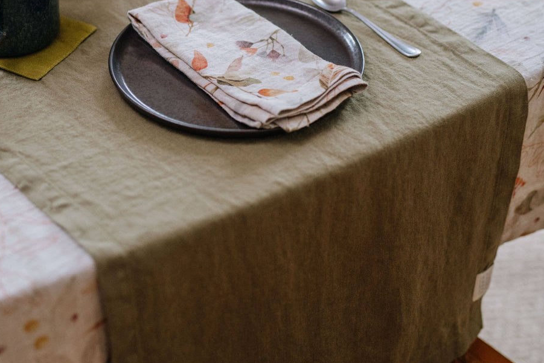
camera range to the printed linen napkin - 839 mm
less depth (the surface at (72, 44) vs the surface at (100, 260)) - the surface at (100, 260)
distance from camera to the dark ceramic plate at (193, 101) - 817 mm
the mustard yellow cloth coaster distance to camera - 872 mm
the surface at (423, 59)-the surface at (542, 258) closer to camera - the surface at (423, 59)
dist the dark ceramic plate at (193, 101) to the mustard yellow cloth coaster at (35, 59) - 152 mm
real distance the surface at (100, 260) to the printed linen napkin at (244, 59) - 224 mm
